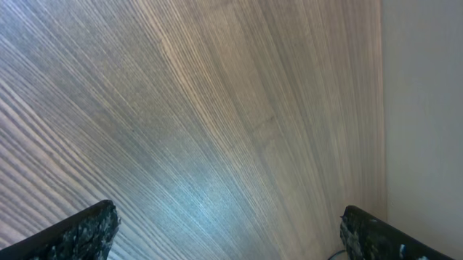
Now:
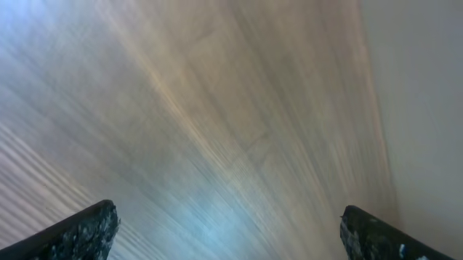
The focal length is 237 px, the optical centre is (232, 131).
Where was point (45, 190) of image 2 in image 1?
[42, 152]
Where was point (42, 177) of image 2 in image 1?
[39, 138]
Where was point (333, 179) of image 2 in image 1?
[331, 170]
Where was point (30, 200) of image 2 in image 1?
[25, 160]
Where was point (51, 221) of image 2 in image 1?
[47, 186]
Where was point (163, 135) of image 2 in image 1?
[168, 107]
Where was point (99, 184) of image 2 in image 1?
[99, 151]
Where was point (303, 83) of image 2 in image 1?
[315, 69]
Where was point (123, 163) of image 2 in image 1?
[125, 131]
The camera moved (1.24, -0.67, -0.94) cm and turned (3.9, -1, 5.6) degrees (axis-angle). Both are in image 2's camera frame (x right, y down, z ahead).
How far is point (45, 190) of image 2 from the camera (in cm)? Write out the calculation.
Match in image 1: (42, 152)
Lens distortion: small
Without the rotation = (42, 152) rotated by (-3.9, 1, -5.6) degrees = (50, 186)
Parallax in x = 50 - 45 = 5 px, too small to triangulate
Depth by eye ~ 22.2 cm
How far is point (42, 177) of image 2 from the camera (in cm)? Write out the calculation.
Match in image 1: (39, 138)
Lens distortion: small
Without the rotation = (39, 138) rotated by (-3.9, 1, -5.6) degrees = (47, 172)
Parallax in x = 47 - 42 = 5 px, too small to triangulate
Depth by eye ~ 21.8 cm
